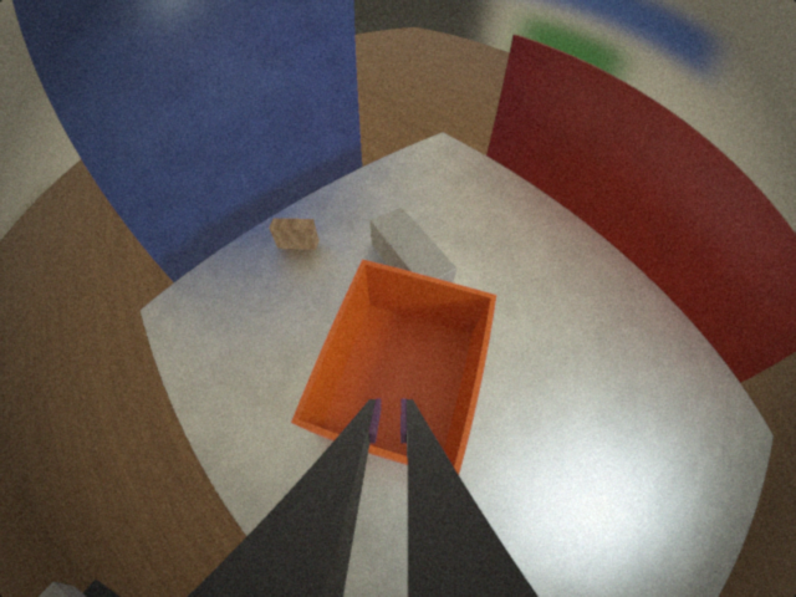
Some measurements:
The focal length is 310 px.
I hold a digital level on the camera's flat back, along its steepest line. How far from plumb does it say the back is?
59 degrees
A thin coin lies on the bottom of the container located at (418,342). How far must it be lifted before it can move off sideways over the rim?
75 mm
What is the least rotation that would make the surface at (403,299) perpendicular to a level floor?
0 degrees
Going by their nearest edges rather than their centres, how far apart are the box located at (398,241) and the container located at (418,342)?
11 mm
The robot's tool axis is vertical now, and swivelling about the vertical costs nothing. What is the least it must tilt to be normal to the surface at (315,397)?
89 degrees
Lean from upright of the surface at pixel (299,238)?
0 degrees
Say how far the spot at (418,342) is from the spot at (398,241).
113 mm
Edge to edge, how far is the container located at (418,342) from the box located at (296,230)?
106 mm
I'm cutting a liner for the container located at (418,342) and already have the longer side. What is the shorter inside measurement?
117 mm
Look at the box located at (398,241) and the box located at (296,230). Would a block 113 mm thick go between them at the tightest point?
No
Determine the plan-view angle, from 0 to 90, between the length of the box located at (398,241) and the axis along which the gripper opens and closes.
58 degrees
